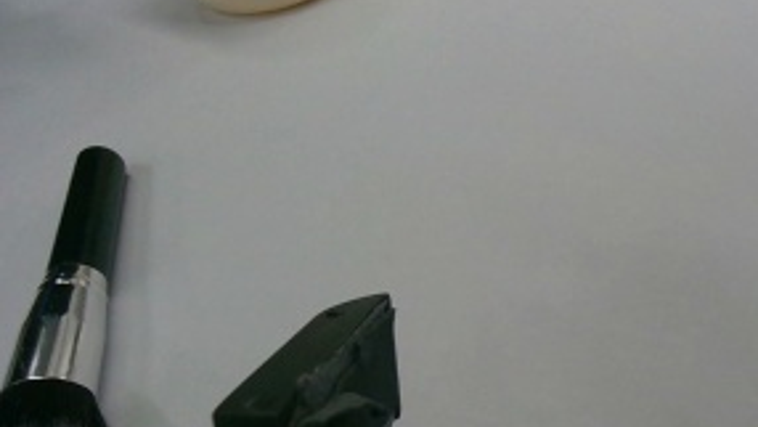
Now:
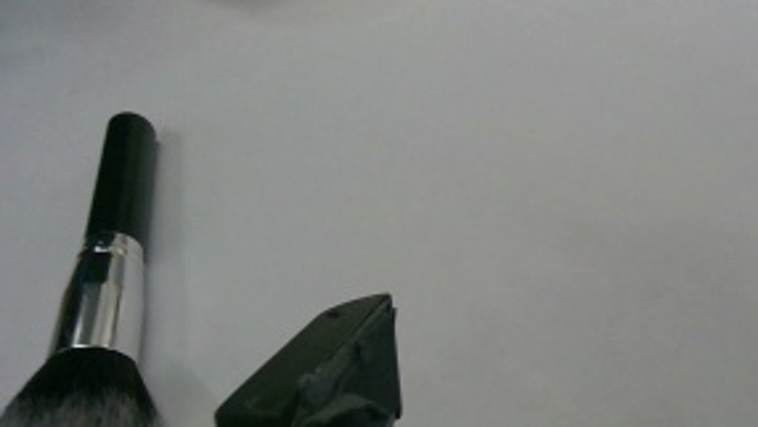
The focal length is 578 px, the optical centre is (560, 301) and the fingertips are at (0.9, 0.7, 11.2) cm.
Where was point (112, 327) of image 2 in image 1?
[70, 359]
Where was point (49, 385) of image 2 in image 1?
out of view
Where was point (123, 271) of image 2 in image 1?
[84, 303]
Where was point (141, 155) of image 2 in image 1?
[109, 187]
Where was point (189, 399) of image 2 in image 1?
out of view
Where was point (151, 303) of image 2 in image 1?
[112, 334]
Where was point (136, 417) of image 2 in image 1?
out of view
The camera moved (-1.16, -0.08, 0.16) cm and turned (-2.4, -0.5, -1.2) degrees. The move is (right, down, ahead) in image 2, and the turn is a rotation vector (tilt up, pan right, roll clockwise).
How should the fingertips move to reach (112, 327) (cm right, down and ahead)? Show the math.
In image 1: (70, 359)
Lens distortion: small
With the camera's turn undone = (70, 359) rotated by (2.4, 0.5, 1.2) degrees = (79, 324)
Disparity in x = 79 - 112 = -33 px
Pixels from centre = 79 - 560 = -481 px
Depth = (focal length * move right - pixels from centre * move ahead) / disparity = (578 * (-1.16) - (-481) * 0.16) / (-33) = (-670.48 - (-76.96)) / (-33) = -593.52 / (-33) = 18.0 cm
Right of the camera = (x - centre x) * depth / focal length = (112 - 560) * 18.0 / 578 = -14.0 cm
Down from the camera = (y - centre y) * depth / focal length = (327 - 301) * 18.0 / 578 = 0.8 cm
Offset = (right, down, depth) - fingertips = (-14.0, 0.8, 18.0) - (0.9, 0.7, 11.2) = (-14.9, 0.1, 6.8) cm
Between the fingers? no
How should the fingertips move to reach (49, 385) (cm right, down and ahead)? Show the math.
In image 1: out of view, so can't triangulate
Estimated depth ~ 15.1 cm
Right of the camera ~ -13.5 cm
Down from the camera ~ 2.2 cm
Offset = (right, down, depth) - fingertips = (-13.5, 2.2, 15.1) - (0.9, 0.7, 11.2) = (-14.4, 1.5, 3.9) cm
Between the fingers? no
